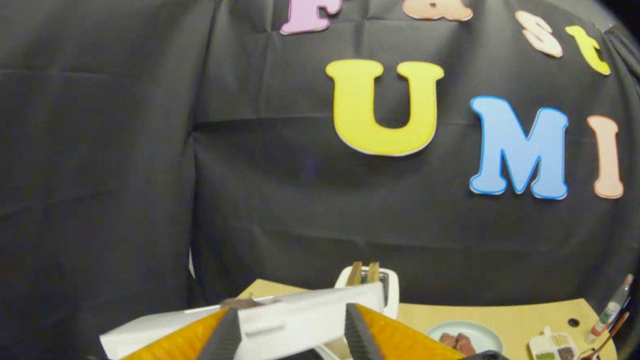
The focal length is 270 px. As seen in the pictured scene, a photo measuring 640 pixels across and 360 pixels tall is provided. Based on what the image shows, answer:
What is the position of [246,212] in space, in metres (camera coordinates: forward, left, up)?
(0.883, 0.255, -0.128)

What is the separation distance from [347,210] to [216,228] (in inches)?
19.91

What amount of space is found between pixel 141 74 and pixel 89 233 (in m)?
0.602

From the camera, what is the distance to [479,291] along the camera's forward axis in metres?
0.693

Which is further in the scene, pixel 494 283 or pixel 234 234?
pixel 234 234

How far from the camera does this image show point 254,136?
846 millimetres

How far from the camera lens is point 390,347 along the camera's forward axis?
0.089m

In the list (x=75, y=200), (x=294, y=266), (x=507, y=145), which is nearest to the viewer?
(x=75, y=200)

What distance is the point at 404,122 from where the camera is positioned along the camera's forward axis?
0.737 m

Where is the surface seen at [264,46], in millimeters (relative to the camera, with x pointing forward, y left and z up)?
(816, 181, 549)

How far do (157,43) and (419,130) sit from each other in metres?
0.940

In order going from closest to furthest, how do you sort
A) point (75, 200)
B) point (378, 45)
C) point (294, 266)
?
point (75, 200) < point (378, 45) < point (294, 266)

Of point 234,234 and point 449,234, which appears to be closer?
point 449,234

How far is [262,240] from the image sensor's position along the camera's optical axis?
87.9 centimetres

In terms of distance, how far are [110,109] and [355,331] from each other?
858 millimetres

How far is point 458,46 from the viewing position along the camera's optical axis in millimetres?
656

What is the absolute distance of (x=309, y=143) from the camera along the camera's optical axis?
31.74 inches

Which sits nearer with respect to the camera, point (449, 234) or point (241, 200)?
point (449, 234)

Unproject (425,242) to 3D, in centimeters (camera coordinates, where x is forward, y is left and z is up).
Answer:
(73.7, -32.9, -20.8)

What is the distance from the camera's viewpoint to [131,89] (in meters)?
0.631

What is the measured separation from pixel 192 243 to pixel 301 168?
0.596 m

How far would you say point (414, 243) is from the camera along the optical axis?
0.748m

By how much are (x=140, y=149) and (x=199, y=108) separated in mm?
305
